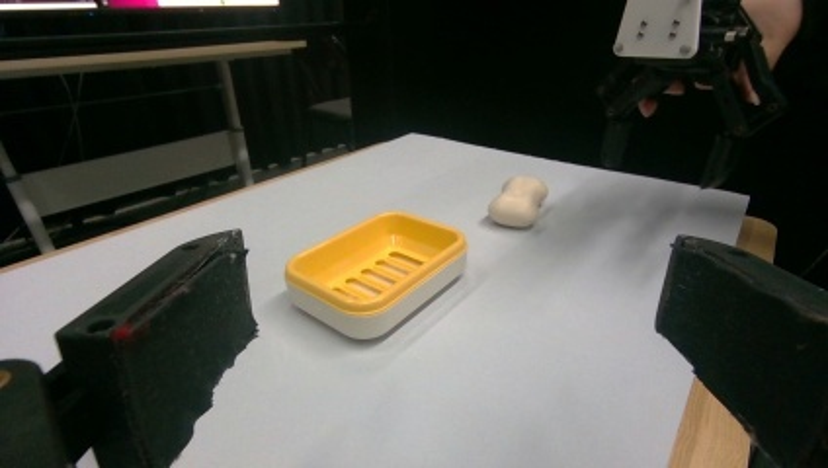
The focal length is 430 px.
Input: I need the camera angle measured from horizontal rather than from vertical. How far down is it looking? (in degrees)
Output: 27
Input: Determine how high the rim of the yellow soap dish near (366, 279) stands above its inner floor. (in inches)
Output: 1
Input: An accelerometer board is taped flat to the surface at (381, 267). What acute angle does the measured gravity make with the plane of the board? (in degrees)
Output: 90
